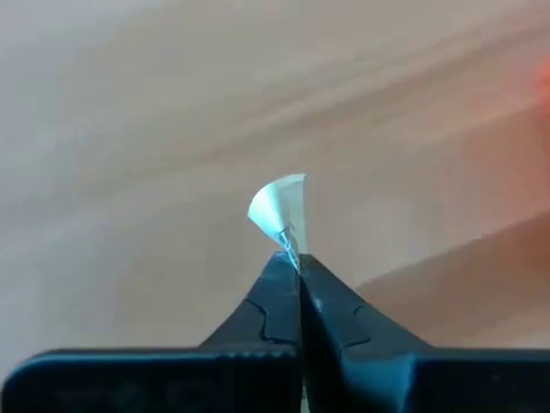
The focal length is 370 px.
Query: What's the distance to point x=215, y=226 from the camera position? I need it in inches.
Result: 5.6 in
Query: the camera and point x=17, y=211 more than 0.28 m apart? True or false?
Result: false
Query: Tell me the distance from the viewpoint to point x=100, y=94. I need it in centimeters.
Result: 14.2 cm
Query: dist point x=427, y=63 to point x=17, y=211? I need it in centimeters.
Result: 17.4 cm
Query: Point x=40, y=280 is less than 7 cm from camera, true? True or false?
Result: false
